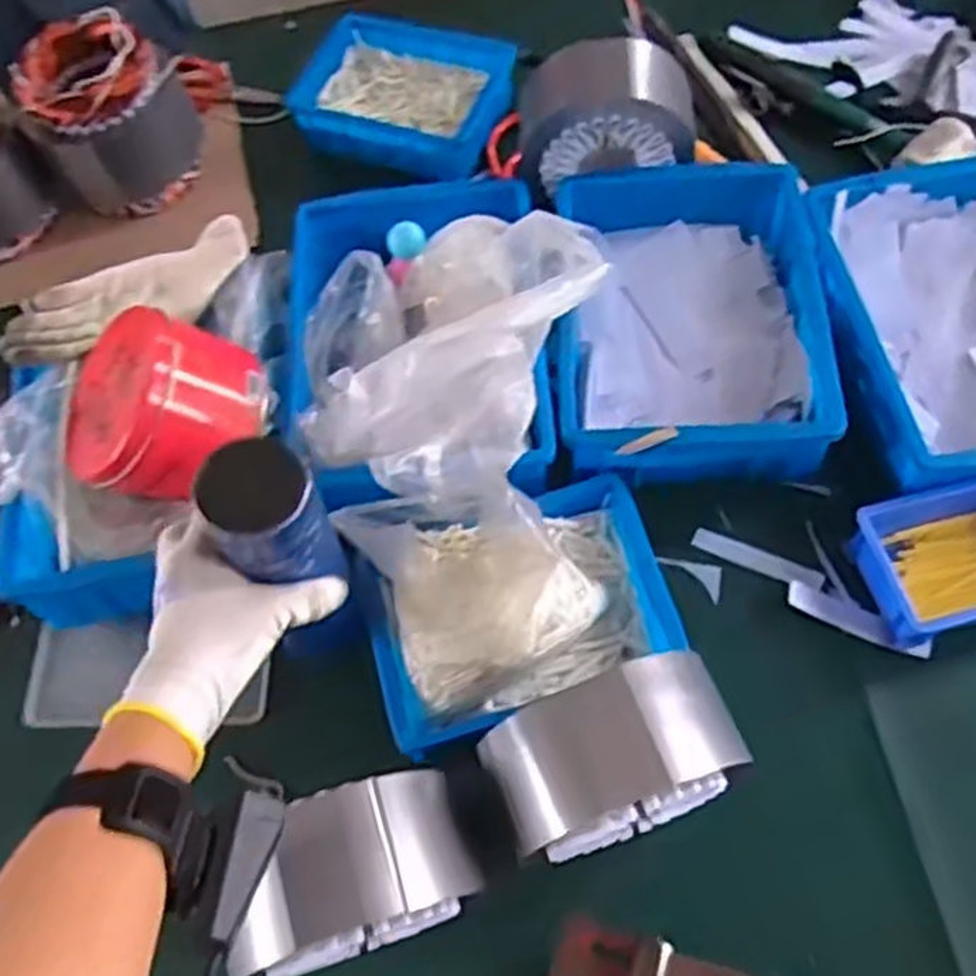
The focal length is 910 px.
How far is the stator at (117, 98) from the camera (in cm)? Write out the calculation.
Edge pixels: (50, 24), (171, 201)
Actual size ~ 21.0 cm
Size in the image = sqrt((171 - 50)**2 + (201 - 24)**2) = 214 px
Distance from the camera = focal length * actual size / size in the image = 910 * 21.0 / 214 = 89.3 cm
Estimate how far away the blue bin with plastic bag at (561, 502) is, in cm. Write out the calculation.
Edge pixels: (373, 663), (655, 558)
Actual size ~ 20.1 cm
Size in the image = sqrt((655 - 373)**2 + (663 - 558)**2) = 301 px
Distance from the camera = focal length * actual size / size in the image = 910 * 20.1 / 301 = 60.8 cm
